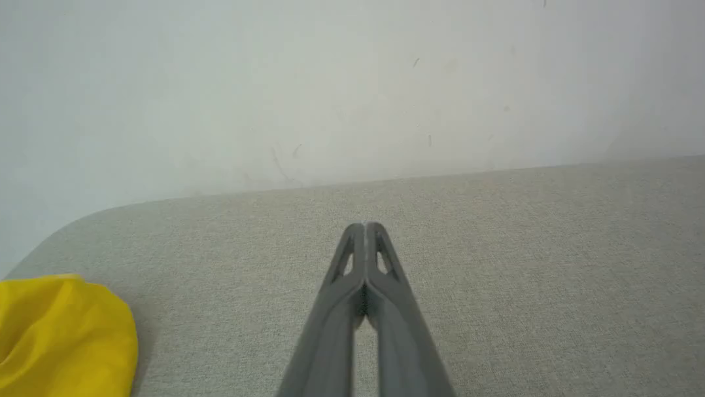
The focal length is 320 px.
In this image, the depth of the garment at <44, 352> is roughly 20 cm.
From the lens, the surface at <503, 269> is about 27 cm away.
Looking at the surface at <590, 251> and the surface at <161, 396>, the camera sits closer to the surface at <161, 396>.
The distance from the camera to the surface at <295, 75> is 47 cm.
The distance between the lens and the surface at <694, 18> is 43 cm.
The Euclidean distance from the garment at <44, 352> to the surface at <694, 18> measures 84 cm.
